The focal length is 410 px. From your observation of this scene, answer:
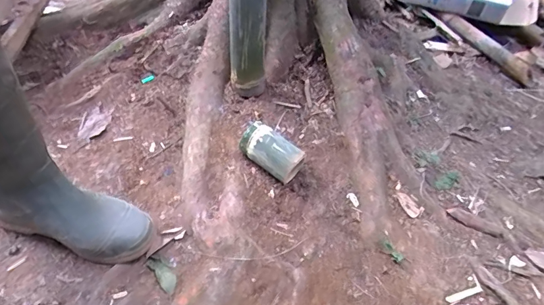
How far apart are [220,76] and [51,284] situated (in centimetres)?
47.3

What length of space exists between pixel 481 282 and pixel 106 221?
543 mm

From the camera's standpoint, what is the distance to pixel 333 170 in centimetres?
70.7

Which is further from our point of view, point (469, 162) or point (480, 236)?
point (469, 162)

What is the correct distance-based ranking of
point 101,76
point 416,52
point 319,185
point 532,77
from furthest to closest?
point 532,77 → point 416,52 → point 101,76 → point 319,185

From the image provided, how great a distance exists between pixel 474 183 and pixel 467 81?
0.48 metres

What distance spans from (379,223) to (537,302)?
24.6cm

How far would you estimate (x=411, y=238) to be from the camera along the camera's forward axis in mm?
650

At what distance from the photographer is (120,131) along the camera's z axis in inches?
30.93

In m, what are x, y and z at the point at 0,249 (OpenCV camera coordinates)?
(-0.399, 0.143, 0.605)

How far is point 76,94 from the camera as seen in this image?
33.45 inches

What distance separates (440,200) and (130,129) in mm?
578

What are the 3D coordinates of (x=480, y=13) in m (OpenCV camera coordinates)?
(0.658, -0.440, 1.301)

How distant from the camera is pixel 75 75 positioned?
0.89 meters

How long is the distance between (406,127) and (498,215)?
0.24 meters

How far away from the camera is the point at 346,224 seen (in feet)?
2.12

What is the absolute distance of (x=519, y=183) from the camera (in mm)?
793

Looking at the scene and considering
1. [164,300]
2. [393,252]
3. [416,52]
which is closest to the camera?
[164,300]

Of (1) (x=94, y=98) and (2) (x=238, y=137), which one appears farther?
(1) (x=94, y=98)

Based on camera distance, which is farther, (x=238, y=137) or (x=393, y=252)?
(x=238, y=137)

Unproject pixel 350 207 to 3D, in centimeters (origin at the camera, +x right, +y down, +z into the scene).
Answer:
(12.6, 8.9, 66.3)

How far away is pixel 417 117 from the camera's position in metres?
0.87

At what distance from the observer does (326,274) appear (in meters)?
0.59
